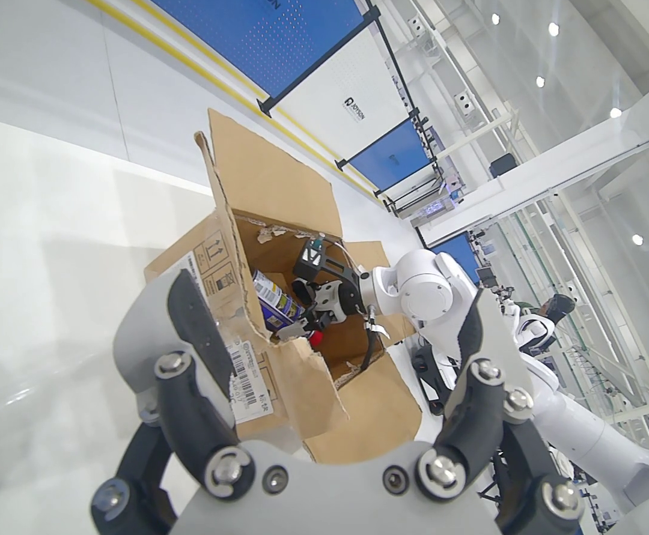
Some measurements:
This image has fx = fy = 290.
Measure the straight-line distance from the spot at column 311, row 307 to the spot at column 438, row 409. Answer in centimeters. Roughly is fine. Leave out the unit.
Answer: 275
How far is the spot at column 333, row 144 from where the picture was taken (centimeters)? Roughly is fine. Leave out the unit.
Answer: 338
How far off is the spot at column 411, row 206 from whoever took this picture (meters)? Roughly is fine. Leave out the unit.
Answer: 5.78
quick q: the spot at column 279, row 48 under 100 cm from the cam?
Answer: No
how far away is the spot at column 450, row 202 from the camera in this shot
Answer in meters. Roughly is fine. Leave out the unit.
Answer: 6.14
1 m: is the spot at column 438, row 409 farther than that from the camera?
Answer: Yes
